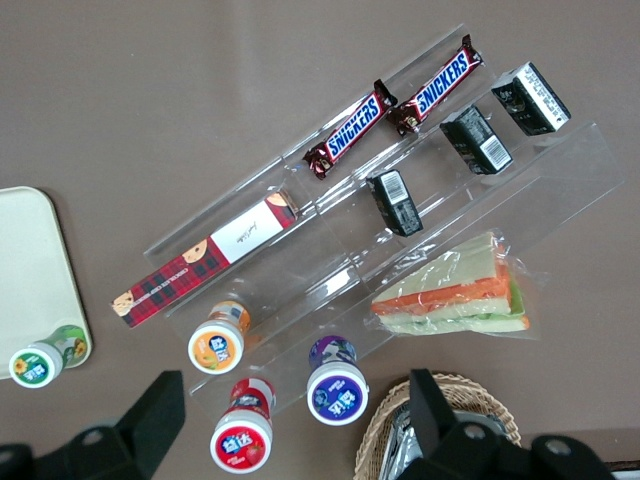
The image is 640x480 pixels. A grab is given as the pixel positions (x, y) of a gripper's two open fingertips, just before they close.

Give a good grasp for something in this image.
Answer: [[190, 321], [252, 353]]

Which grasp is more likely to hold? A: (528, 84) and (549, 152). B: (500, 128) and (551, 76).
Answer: B

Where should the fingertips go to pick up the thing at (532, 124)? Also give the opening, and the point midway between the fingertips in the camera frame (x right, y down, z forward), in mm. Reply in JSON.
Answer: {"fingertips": [[500, 124], [551, 81]], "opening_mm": 70, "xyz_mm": [223, -152, 422]}

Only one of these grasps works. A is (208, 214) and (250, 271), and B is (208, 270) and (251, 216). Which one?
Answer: A

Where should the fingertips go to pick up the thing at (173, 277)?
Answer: [[190, 239], [220, 279]]

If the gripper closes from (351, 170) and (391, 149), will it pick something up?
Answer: No

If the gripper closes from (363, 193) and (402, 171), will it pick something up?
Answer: Yes

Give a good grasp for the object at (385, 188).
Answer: [[371, 212], [413, 190]]

